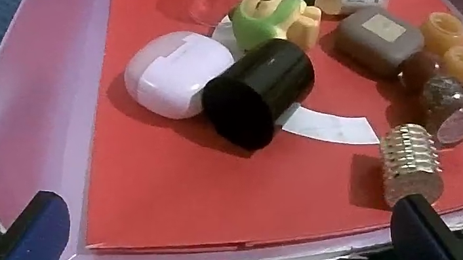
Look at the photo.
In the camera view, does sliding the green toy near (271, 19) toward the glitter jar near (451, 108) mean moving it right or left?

Right

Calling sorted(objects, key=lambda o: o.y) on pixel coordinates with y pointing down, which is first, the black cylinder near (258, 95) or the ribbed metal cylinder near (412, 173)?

The black cylinder

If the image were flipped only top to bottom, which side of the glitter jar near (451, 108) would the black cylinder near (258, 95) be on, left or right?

Left

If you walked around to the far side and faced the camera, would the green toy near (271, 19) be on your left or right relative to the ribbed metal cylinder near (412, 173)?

Right

